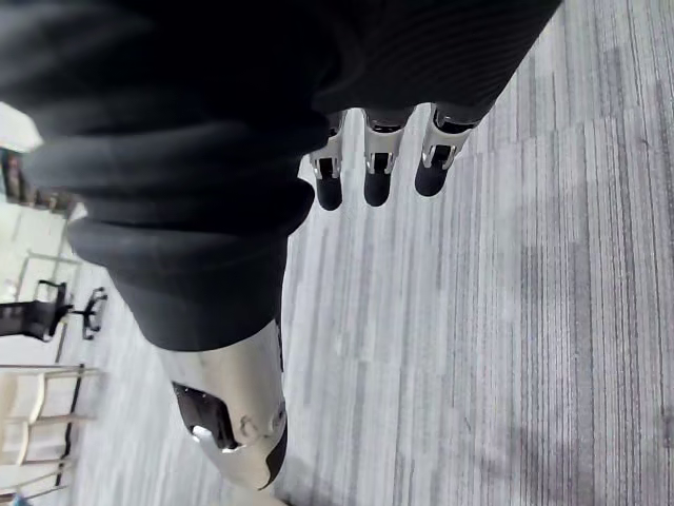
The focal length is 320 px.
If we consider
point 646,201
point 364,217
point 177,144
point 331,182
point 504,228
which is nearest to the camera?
point 177,144

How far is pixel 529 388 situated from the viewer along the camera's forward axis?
52.4 cm

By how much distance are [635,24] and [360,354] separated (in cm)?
80.2

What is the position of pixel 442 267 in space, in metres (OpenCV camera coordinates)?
(0.241, 0.004, 0.670)

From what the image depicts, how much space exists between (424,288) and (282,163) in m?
0.670

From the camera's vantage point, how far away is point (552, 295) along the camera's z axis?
52.9 centimetres

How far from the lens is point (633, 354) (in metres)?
0.446

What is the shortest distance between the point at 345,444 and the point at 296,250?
0.557 m

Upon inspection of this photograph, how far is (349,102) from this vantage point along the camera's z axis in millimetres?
74

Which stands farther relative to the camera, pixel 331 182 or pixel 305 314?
pixel 305 314

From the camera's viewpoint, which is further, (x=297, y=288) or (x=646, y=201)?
(x=297, y=288)

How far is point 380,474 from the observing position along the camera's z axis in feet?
2.218

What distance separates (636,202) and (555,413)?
13.61 inches

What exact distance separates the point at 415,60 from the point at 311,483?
0.942 meters

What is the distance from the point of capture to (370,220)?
0.829 meters

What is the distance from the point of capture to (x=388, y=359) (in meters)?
0.717

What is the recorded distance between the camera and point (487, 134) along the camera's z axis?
659 mm

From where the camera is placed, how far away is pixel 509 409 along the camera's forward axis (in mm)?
537

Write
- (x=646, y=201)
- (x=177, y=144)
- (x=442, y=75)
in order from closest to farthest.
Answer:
1. (x=177, y=144)
2. (x=442, y=75)
3. (x=646, y=201)

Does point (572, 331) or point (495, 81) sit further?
point (572, 331)

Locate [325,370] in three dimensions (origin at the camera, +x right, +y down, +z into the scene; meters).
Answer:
(-0.007, 0.277, 0.839)

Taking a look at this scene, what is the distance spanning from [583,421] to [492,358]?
148mm

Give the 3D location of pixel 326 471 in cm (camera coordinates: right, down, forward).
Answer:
(-0.4, 50.2, 77.4)
